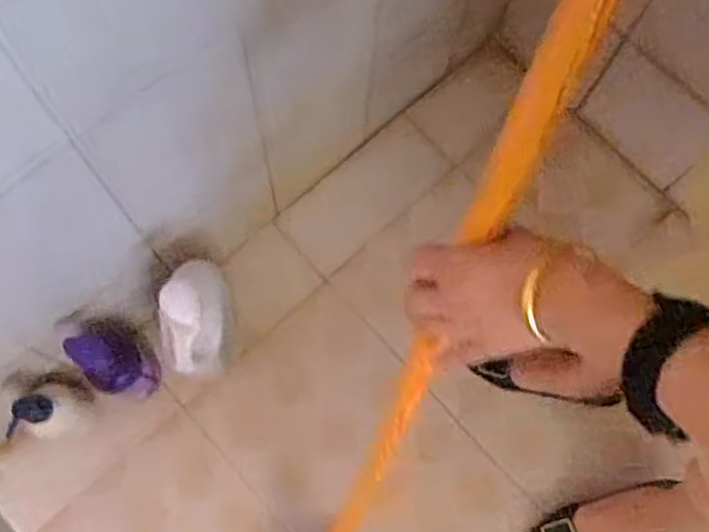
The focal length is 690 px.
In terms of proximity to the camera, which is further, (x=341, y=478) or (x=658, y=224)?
(x=658, y=224)

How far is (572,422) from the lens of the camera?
3.443 feet

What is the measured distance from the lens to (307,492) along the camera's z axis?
1.008m

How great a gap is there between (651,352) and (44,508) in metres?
0.942

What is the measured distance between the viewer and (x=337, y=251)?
3.638ft

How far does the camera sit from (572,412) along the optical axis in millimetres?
1042

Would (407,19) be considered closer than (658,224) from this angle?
Yes

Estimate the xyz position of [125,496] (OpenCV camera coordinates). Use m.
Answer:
(-0.344, 0.345, 1.006)

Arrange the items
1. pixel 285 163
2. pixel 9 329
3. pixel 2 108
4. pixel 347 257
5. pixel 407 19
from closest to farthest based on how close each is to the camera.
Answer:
pixel 2 108
pixel 9 329
pixel 407 19
pixel 285 163
pixel 347 257

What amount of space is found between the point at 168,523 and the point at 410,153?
2.289 feet

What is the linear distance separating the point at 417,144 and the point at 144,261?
510mm

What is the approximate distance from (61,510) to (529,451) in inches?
27.67

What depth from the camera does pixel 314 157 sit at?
1052mm

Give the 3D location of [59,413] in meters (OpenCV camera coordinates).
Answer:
(-0.406, 0.204, 0.921)

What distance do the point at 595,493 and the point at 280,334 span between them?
519 millimetres

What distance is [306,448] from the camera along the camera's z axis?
103.3 cm

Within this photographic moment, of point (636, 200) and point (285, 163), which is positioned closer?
point (285, 163)

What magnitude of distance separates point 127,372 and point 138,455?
0.190 metres

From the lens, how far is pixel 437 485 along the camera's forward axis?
1024 millimetres

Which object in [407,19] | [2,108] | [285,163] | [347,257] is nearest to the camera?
[2,108]

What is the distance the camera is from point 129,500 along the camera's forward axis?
1.004 metres

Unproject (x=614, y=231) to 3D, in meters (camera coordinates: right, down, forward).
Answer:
(0.428, -0.057, 1.163)

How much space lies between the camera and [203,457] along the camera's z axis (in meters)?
1.030
